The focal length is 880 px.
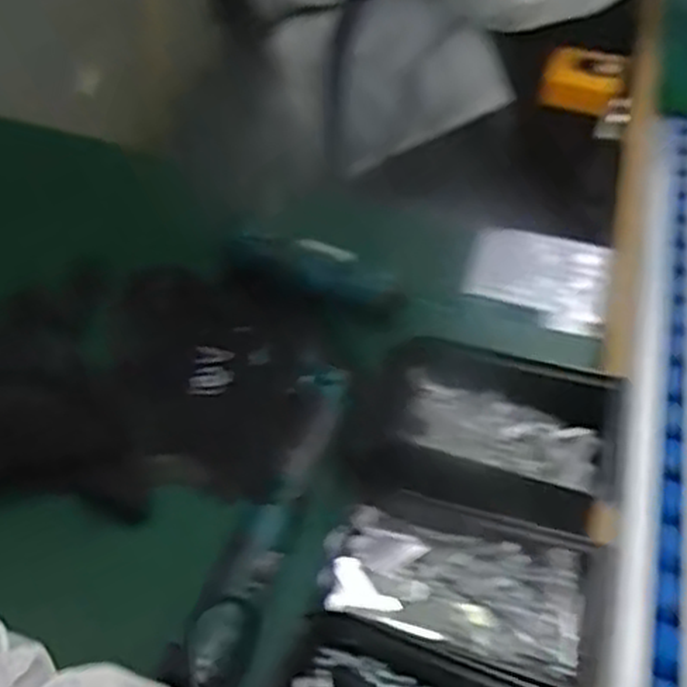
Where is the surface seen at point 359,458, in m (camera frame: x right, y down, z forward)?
(0.011, 0.081, 0.625)

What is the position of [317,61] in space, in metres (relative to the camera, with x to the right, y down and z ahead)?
(-0.035, -0.373, 1.167)

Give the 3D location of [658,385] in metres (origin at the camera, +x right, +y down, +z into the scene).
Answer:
(0.244, 0.032, 0.694)

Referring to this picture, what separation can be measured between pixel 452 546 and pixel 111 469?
244 mm

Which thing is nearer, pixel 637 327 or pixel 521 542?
pixel 521 542

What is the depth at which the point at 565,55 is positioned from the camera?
97.1 cm

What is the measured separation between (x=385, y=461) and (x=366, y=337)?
11.6 centimetres

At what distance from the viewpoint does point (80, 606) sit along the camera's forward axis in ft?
1.917

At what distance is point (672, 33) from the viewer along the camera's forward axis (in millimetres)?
1033

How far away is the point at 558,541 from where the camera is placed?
0.559 meters

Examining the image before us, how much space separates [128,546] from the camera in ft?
1.985

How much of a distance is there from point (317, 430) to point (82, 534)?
0.179 m

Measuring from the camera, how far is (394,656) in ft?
1.682

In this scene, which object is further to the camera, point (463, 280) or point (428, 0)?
point (428, 0)

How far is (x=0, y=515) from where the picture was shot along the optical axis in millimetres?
605

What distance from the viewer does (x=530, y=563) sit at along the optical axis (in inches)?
21.73

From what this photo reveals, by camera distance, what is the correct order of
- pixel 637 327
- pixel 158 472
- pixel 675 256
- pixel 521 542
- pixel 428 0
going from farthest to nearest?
pixel 428 0 > pixel 675 256 > pixel 637 327 > pixel 158 472 > pixel 521 542

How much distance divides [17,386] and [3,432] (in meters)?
0.035

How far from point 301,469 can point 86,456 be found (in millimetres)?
155

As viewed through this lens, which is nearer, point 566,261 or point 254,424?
point 254,424

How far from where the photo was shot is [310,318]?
2.395 ft

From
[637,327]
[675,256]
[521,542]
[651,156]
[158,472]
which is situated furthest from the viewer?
[651,156]

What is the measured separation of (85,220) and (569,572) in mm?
734
